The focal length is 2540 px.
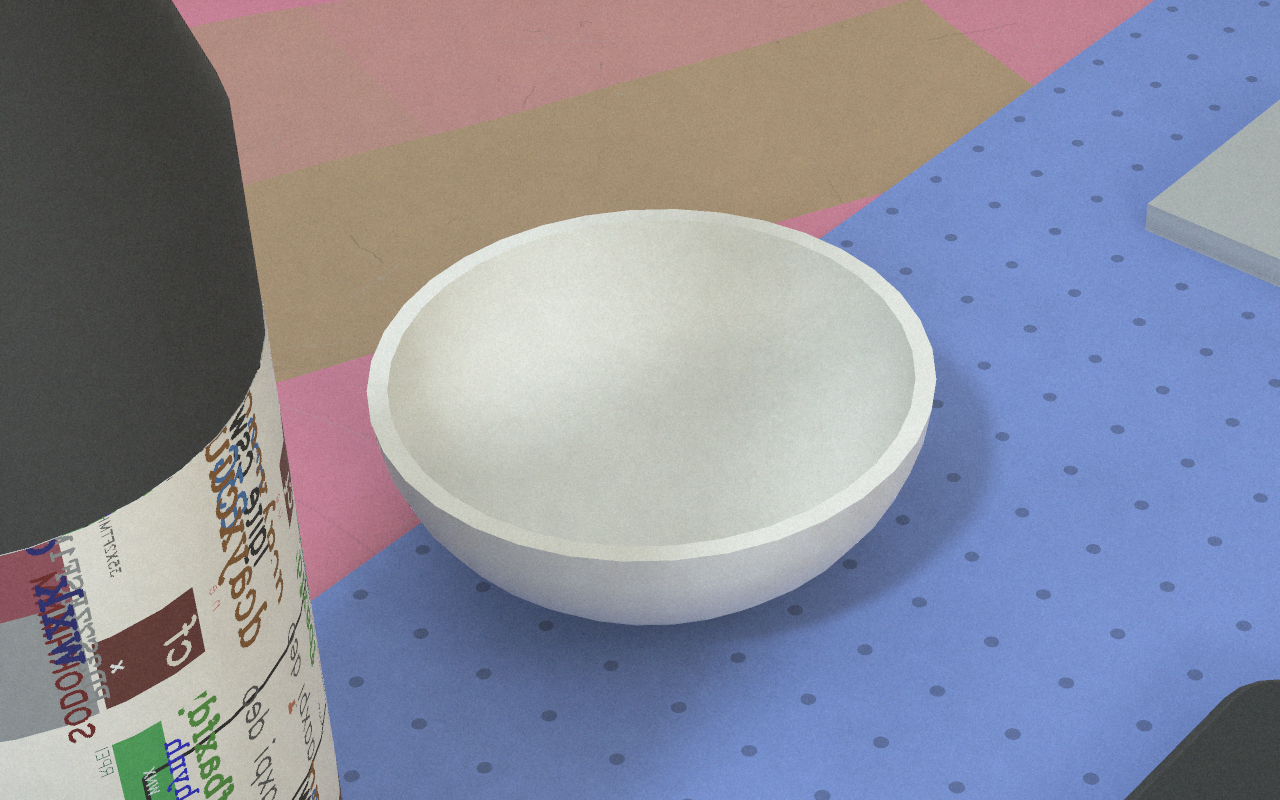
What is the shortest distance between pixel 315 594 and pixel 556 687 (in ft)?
0.14

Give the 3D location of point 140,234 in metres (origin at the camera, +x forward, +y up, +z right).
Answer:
(0.213, 0.014, -0.042)

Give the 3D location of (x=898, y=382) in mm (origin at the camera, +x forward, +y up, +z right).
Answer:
(381, 3, 39)

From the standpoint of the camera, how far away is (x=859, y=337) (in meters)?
0.39

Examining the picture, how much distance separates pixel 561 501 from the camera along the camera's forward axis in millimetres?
391

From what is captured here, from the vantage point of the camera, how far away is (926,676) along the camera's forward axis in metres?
0.36

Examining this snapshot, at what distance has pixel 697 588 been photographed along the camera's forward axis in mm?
347

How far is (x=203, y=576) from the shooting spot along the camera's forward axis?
235 millimetres

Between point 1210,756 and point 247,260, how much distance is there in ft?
0.54

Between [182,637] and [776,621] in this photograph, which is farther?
[776,621]

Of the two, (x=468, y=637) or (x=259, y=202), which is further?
(x=259, y=202)

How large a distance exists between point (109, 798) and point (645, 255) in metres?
0.18

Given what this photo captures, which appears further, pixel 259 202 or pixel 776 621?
pixel 259 202

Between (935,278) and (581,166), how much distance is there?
73 millimetres

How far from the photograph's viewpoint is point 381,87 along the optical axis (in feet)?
1.63

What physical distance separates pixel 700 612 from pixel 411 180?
145mm

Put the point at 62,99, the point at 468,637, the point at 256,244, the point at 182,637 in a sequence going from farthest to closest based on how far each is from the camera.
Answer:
1. the point at 256,244
2. the point at 468,637
3. the point at 182,637
4. the point at 62,99

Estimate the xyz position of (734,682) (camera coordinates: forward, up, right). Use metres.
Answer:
(0.365, -0.041, 0.014)

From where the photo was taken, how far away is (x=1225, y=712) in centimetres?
34.6

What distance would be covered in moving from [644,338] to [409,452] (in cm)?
5.2

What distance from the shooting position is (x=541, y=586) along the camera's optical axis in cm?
35.1

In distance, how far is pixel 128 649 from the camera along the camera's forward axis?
232mm

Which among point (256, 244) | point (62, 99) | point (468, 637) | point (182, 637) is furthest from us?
point (256, 244)
